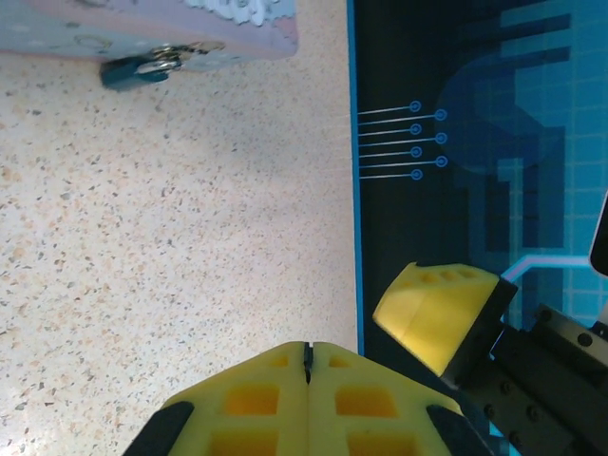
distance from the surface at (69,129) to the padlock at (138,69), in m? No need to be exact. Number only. 0.04
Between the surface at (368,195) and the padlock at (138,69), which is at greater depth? surface at (368,195)
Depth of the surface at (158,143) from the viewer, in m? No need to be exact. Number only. 0.23
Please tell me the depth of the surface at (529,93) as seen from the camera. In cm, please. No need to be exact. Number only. 53
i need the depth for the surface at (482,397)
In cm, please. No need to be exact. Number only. 18
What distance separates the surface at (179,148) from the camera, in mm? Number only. 246
